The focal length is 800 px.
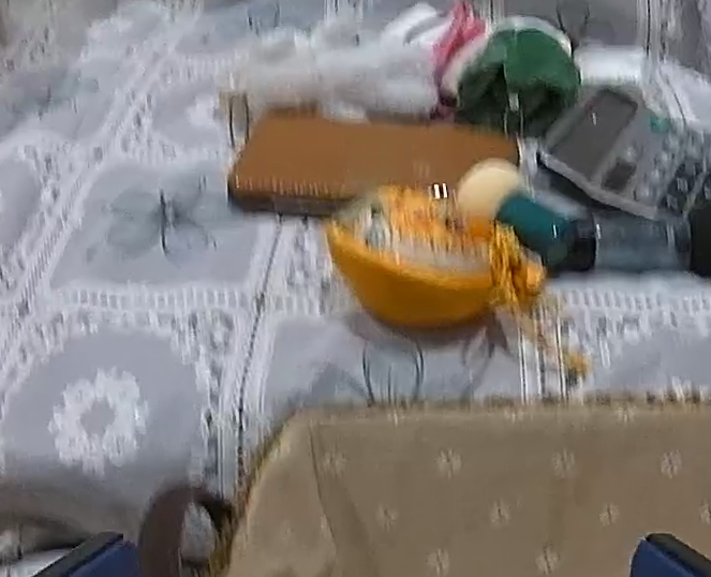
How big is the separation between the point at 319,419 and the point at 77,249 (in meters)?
0.18

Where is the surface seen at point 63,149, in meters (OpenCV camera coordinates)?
(-0.183, -0.089, 0.475)

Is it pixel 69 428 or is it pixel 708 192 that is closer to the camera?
pixel 69 428

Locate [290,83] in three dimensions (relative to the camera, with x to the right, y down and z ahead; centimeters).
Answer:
(-3.9, -12.1, 46.0)

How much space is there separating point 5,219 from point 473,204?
259mm

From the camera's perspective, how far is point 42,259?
401mm

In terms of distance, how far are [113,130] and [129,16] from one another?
7.78 inches

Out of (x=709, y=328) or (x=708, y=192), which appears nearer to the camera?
(x=709, y=328)

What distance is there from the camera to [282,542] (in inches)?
10.82

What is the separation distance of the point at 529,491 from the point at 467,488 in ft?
0.09

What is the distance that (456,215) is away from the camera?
0.33m

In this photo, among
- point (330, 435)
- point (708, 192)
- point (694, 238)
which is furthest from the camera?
point (708, 192)

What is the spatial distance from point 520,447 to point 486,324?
0.06m

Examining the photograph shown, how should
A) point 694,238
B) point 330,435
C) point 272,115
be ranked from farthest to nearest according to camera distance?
point 272,115
point 694,238
point 330,435

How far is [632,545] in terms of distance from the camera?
31.7 cm

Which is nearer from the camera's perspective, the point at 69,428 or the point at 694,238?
the point at 69,428

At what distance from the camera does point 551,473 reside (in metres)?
0.31

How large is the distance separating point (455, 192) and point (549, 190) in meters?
0.06

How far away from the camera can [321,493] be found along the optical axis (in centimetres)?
31.1

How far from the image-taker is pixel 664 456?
1.011ft

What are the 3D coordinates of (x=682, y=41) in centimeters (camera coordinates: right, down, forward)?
(25.5, -20.0, 57.5)

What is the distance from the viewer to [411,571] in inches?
12.72

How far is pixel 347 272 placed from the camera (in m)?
0.33
